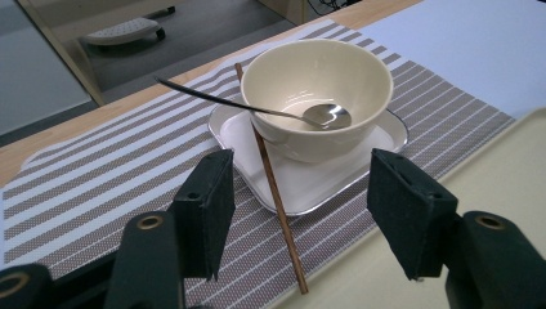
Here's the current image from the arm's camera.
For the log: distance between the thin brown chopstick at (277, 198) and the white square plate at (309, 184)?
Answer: 0.041m
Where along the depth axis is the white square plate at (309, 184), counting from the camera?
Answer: 0.240m
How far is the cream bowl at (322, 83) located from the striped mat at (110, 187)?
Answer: 0.224m
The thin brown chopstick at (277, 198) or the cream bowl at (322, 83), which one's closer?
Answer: The thin brown chopstick
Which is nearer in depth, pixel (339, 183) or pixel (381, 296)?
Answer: Pixel (381, 296)
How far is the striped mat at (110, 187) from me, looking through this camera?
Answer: 0.257m
